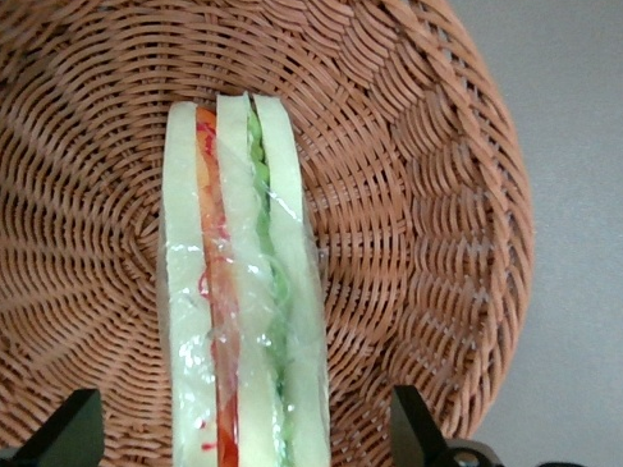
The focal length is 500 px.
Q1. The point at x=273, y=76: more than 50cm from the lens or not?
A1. no

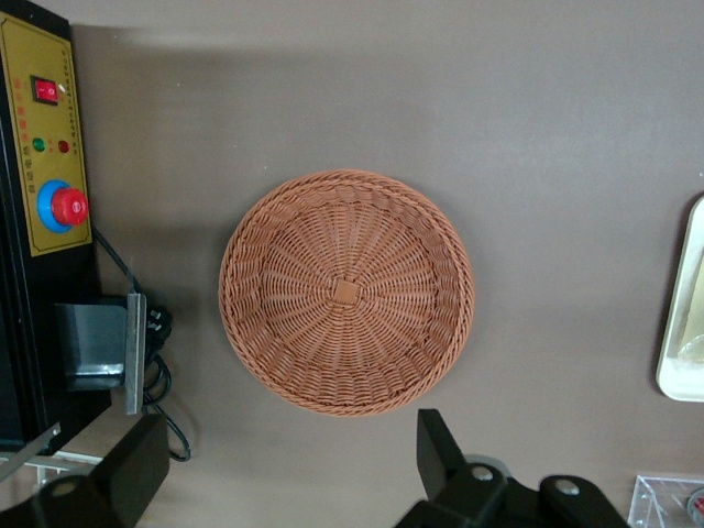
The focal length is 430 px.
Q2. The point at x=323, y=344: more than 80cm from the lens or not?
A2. no

